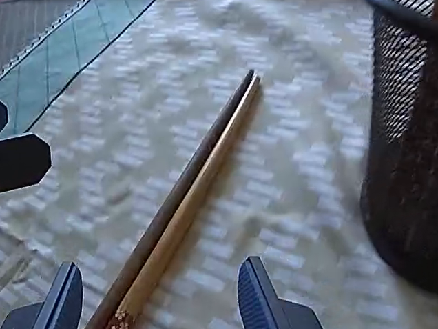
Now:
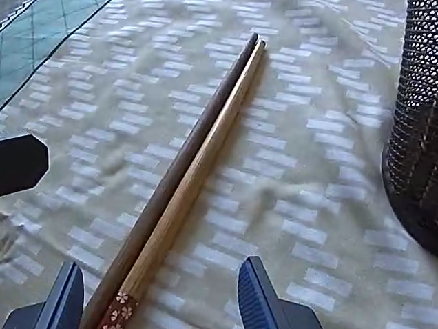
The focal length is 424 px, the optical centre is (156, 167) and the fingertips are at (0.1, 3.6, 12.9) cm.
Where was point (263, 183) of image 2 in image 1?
[250, 213]
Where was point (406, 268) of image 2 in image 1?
[375, 291]
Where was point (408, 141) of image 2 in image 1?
[379, 175]
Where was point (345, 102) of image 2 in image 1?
[331, 134]
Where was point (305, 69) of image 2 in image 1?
[296, 103]
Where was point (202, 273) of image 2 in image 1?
[192, 294]
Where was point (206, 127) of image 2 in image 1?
[202, 159]
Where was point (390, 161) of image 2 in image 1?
[367, 191]
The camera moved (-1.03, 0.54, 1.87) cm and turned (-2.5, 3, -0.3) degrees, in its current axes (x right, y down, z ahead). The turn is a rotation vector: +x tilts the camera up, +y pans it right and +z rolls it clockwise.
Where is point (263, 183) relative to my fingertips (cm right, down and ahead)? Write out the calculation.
In image 1: (250, 213)
Lens distortion: small
Without the rotation = (250, 213) rotated by (2.5, -3, 0.3) degrees = (226, 194)
Shift in x = 226 - 263 = -37 px
Pixels from centre = 226 - 156 = 70 px
Depth = (focal length × move right - pixels from centre × move ahead) / shift = (424 × (-1.03) - 70 × 1.87) / (-37) = (-436.72 - 130.9) / (-37) = -567.62 / (-37) = 15.3 cm
Right of the camera = (x - centre x) × depth / focal length = (263 - 156) × 15.3 / 424 = 3.9 cm
Down from the camera = (y - centre y) × depth / focal length = (183 - 167) × 15.3 / 424 = 0.6 cm
Offset = (right, down, depth) - fingertips = (3.9, 0.6, 15.3) - (0.1, 3.6, 12.9) = (3.8, -3.0, 2.4) cm
Between the fingers? no
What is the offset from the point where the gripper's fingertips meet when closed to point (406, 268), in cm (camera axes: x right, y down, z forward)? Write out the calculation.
In image 1: (375, 291)
Lens distortion: too large to triangulate
Estimated depth ≈ 11.5 cm
Right of the camera ≈ 7.9 cm
Down from the camera ≈ 3.2 cm
Offset = (right, down, depth) - fingertips = (7.9, 3.2, 11.5) - (0.1, 3.6, 12.9) = (7.8, -0.4, -1.4) cm
Between the fingers? no
